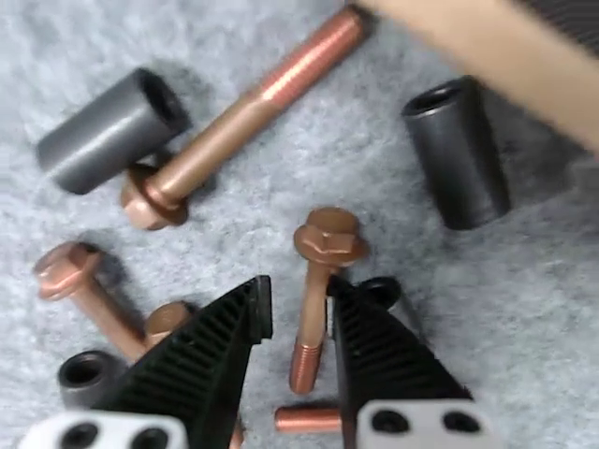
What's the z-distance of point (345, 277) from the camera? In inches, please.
5.2
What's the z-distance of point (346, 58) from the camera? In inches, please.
3.9
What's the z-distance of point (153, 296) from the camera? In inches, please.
5.4
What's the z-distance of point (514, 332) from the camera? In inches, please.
5.5
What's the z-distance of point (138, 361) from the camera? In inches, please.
3.6
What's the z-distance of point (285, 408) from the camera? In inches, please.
6.3
